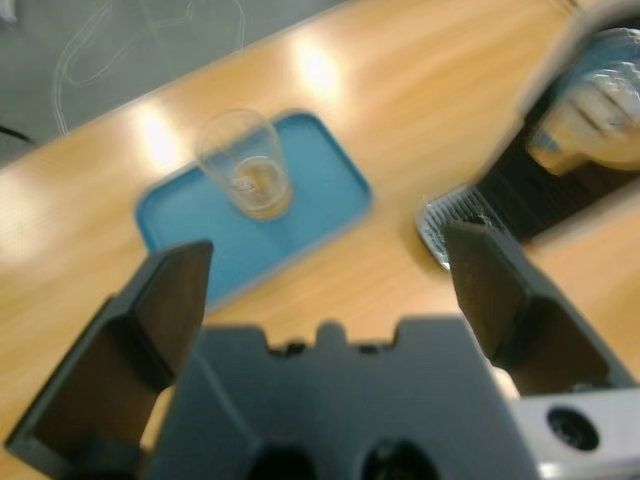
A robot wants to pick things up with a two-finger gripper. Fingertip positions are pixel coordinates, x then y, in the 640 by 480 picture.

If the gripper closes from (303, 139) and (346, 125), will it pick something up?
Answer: Yes

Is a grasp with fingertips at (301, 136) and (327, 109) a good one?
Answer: Yes

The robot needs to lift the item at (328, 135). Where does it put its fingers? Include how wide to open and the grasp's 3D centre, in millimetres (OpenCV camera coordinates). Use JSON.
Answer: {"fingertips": [[324, 154], [343, 134]], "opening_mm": 33, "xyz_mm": [9, -133, 344]}

